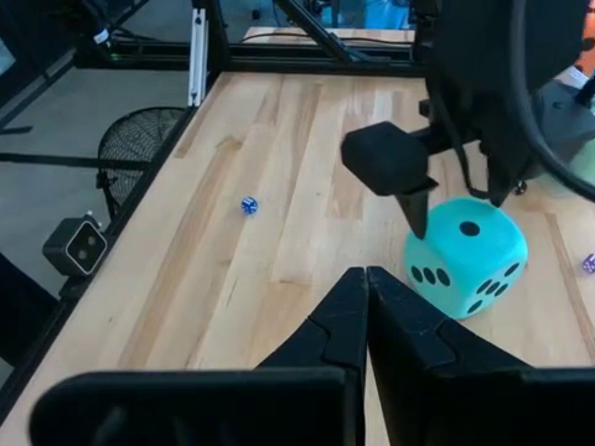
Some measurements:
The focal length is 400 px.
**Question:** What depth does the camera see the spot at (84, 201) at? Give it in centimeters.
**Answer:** 177 centimeters

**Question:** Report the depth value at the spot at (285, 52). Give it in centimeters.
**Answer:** 72 centimeters

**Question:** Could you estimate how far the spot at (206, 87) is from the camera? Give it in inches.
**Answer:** 27 inches

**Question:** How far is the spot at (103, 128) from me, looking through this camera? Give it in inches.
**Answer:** 85 inches

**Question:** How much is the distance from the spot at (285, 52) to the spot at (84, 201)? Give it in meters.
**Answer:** 1.38 meters

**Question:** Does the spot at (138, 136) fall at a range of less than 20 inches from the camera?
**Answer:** no

